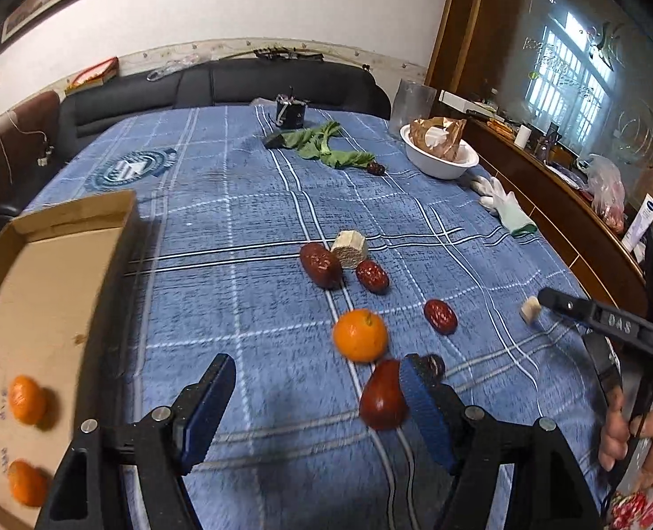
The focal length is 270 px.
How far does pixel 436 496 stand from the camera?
110mm

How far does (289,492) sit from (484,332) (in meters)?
0.20

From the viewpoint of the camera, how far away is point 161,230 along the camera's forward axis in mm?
233

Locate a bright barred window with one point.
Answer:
[564,81]

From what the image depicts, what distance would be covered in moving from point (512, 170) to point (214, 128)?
0.84 meters

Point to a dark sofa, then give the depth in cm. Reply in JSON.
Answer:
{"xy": [213, 90], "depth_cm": 101.5}

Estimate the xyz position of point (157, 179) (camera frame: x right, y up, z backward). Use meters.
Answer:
(-0.222, 0.117, -0.300)

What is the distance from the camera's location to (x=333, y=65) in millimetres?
1135

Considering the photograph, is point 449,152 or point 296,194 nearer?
point 296,194

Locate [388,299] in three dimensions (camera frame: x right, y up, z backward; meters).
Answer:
(0.052, -0.028, -0.222)

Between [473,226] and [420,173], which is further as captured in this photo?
[420,173]

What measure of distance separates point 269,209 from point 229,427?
0.686 ft

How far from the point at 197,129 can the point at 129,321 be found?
43.4 cm

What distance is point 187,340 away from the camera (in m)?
0.16

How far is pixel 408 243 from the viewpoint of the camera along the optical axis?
27.9 cm

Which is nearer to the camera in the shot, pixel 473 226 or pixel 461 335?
pixel 461 335

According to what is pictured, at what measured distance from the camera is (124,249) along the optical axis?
18.0 centimetres

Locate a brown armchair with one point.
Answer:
(4, 150)

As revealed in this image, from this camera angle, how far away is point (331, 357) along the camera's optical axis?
0.574 ft

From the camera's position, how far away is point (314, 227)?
0.27m
